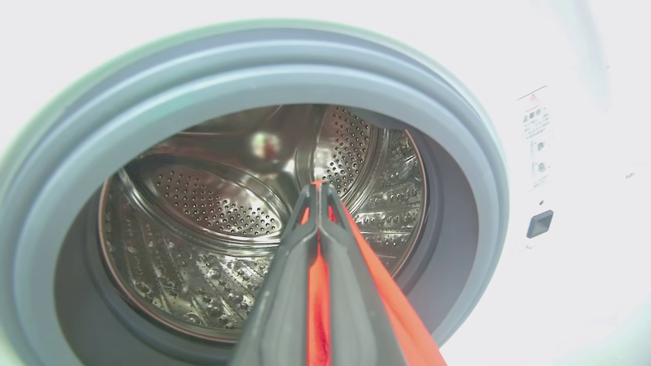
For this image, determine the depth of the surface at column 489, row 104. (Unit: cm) 13.9
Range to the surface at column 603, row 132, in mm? 162
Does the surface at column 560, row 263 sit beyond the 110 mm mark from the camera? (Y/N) Y.
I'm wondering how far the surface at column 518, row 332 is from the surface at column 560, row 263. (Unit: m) 0.095
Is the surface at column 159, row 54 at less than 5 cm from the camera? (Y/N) N.
